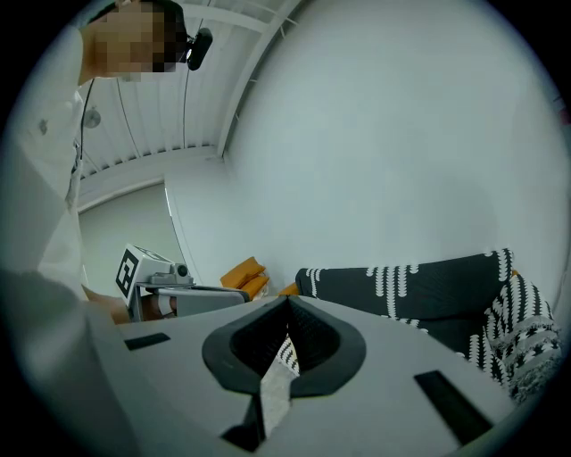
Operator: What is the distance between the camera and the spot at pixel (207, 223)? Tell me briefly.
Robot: Approximately 1.7 m.
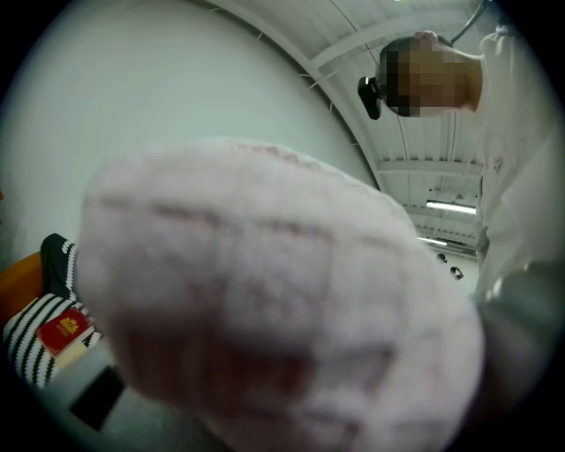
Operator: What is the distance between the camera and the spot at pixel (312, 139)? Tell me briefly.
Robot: Approximately 1.2 m.
